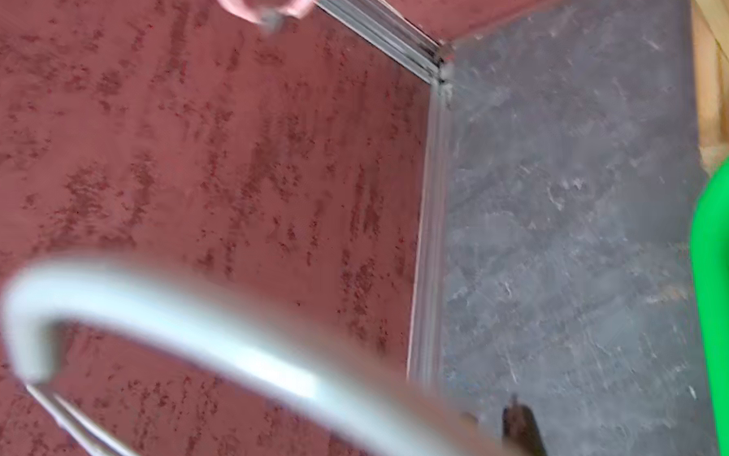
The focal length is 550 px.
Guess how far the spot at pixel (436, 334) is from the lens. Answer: 57 cm
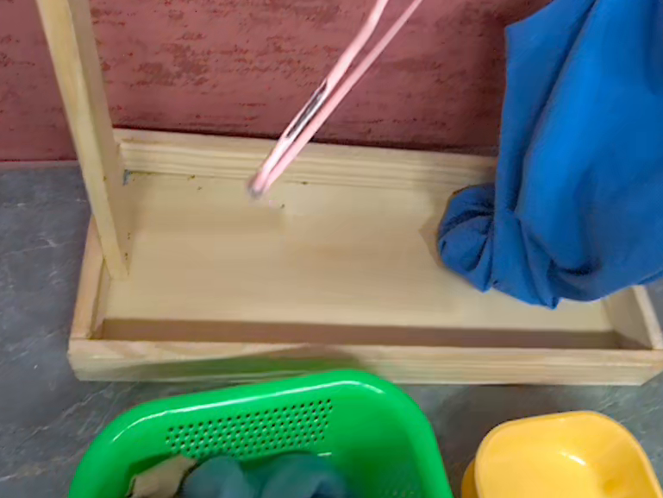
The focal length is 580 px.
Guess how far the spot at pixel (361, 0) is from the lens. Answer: 55 cm
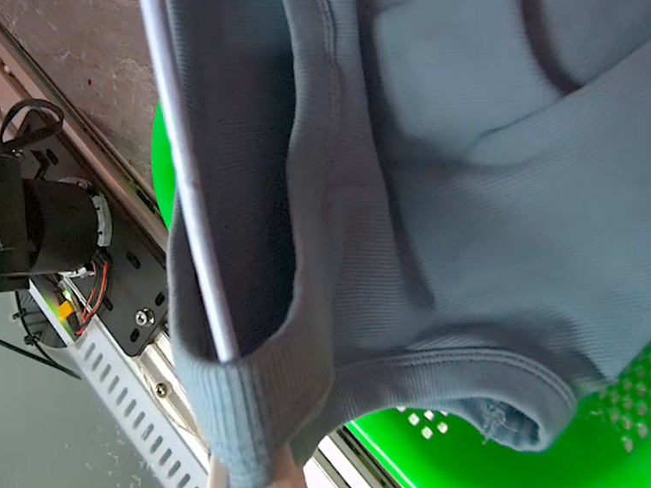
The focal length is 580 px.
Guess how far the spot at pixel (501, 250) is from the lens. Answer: 24 cm
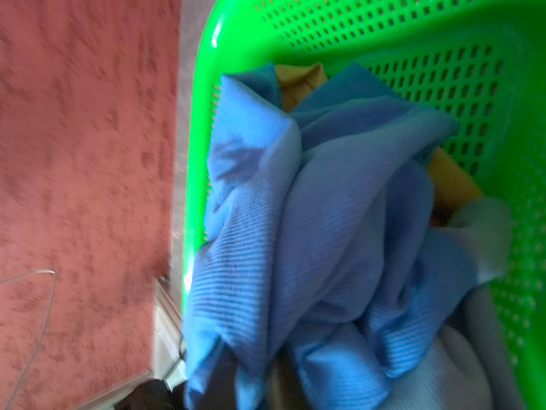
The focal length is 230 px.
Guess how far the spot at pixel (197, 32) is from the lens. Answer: 41 cm
